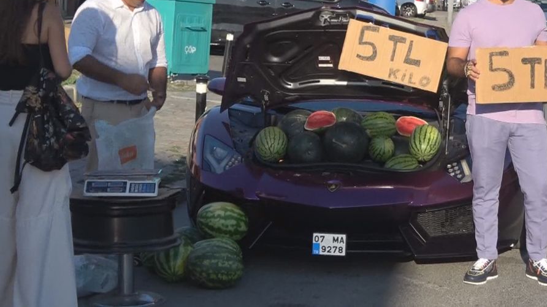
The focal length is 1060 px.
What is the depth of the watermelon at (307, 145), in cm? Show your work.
Opposite edges: (287, 147), (322, 147)
Physical span ≈ 22.0 cm
Span in the image = 322 - 287 = 35 px
Distance from the camera = focal length × physical span / span in the image = 1060 × 22.0 / 35 = 666.3 cm
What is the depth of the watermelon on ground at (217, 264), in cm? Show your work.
Opposite edges: (185, 266), (243, 266)
Physical span ≈ 32.5 cm
Span in the image = 243 - 185 = 58 px
Distance from the camera = focal length × physical span / span in the image = 1060 × 32.5 / 58 = 594.0 cm
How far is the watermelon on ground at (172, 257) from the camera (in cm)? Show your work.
Opposite edges: (180, 239), (180, 280)
Physical span ≈ 23.5 cm
Span in the image = 280 - 239 = 41 px
Distance from the camera = focal length × physical span / span in the image = 1060 × 23.5 / 41 = 607.6 cm
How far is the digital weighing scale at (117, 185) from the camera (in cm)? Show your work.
Opposite edges: (83, 183), (159, 183)
Physical span ≈ 36.8 cm
Span in the image = 159 - 83 = 76 px
Distance from the camera = focal length × physical span / span in the image = 1060 × 36.8 / 76 = 513.3 cm
